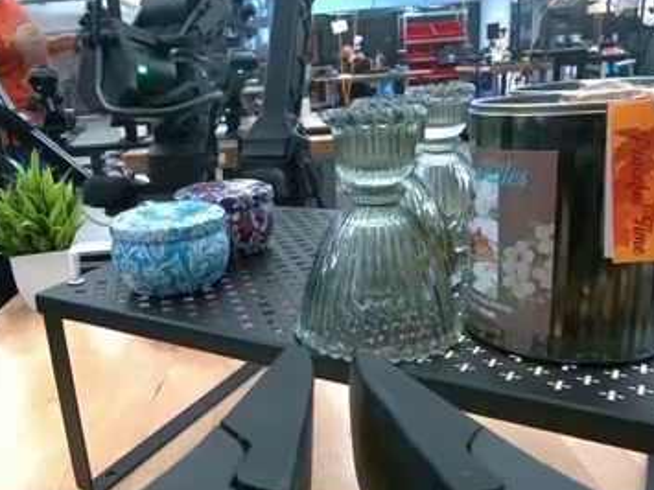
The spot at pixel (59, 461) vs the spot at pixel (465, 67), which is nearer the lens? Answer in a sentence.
The spot at pixel (59, 461) is closer to the camera.
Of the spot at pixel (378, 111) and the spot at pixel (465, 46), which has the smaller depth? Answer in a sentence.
Pretty sure it's the spot at pixel (378, 111).
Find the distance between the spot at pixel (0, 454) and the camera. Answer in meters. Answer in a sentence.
It's 0.395 m away.
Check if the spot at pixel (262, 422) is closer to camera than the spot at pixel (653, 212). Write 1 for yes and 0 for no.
1
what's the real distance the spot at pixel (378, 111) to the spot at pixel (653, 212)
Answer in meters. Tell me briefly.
Close to 0.100 m.
